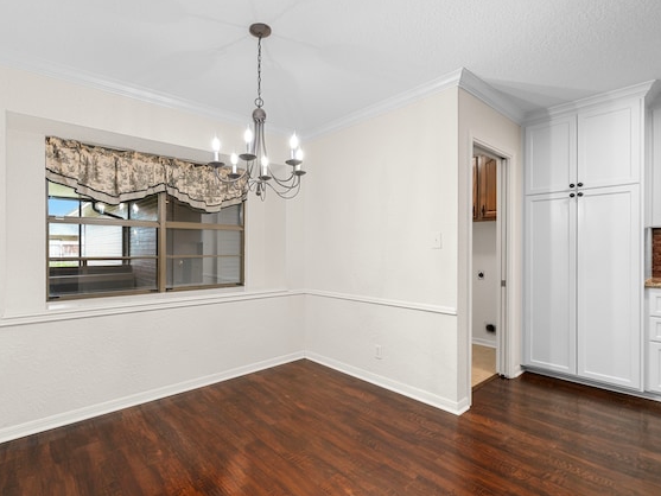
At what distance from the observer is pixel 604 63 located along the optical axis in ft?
8.88

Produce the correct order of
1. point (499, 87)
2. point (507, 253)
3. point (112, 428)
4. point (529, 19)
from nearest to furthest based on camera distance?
point (529, 19), point (112, 428), point (499, 87), point (507, 253)

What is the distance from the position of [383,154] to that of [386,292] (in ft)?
4.34

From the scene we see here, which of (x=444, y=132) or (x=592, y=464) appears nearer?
(x=592, y=464)

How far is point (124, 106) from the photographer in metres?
2.89

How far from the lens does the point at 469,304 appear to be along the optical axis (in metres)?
3.04

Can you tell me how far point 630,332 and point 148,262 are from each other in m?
4.48

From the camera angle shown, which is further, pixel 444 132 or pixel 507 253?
pixel 507 253

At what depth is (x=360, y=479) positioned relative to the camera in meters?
2.07

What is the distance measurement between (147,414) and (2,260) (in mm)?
1558

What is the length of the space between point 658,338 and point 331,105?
11.4ft

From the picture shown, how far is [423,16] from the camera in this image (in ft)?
6.96

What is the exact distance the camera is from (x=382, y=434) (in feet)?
8.39

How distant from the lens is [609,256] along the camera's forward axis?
10.9 ft

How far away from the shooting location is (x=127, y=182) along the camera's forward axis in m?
3.15

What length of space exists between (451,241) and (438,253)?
157mm

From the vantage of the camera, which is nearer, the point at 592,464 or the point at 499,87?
the point at 592,464

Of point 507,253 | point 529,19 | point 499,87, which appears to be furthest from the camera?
point 507,253

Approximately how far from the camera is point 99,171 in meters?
2.99

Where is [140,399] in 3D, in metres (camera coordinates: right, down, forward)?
(-1.64, 1.31, 2.98)

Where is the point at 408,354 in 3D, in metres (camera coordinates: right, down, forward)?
(0.70, 0.96, 3.23)

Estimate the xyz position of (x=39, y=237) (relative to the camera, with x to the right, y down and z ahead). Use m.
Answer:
(-2.31, -0.08, 2.70)

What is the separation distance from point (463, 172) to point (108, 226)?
3204 mm
